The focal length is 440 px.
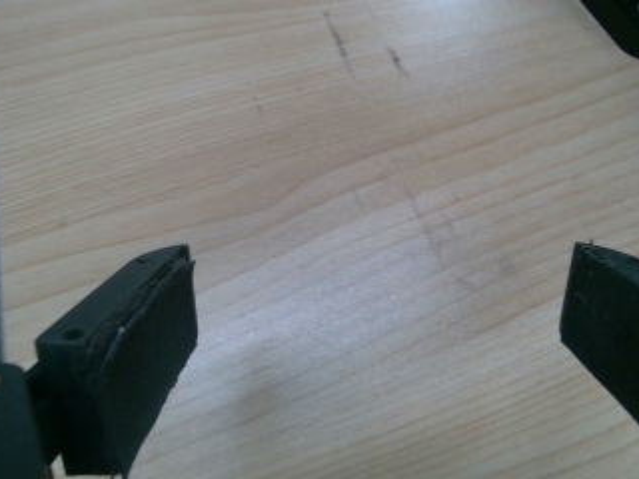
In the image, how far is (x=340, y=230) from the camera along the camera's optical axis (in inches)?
6.22

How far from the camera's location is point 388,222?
0.159 meters

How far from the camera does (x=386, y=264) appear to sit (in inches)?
5.99

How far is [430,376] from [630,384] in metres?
0.067

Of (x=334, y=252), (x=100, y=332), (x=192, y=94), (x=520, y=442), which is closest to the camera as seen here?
(x=100, y=332)

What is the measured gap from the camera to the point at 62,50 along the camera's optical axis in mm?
196

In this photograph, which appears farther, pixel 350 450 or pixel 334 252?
pixel 334 252

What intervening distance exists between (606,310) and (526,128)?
4.46 inches

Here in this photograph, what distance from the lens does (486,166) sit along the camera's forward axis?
0.547ft

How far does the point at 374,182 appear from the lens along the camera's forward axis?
16.5 centimetres

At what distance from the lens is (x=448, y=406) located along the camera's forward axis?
0.133 meters

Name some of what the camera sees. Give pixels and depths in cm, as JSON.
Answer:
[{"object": "table", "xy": [308, 148], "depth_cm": 17.2}]

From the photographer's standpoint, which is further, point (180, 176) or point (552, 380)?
point (180, 176)

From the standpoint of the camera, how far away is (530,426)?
130 millimetres

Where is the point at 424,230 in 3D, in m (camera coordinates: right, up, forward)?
(0.038, 0.003, 0.157)

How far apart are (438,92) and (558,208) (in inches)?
2.67

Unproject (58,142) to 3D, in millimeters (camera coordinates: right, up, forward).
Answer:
(-105, 39, 176)

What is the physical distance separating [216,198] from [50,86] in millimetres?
94
